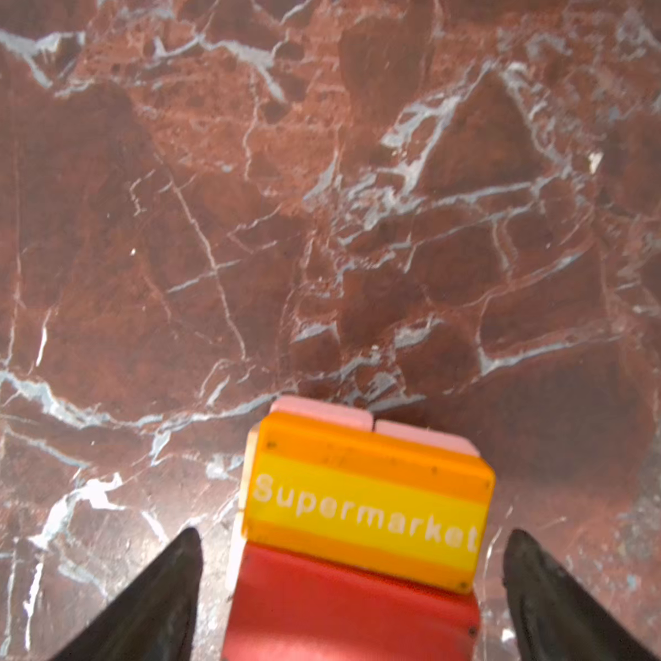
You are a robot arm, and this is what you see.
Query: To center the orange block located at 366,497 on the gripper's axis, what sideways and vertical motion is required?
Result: Approximately 0.005 m right and 0.016 m up.
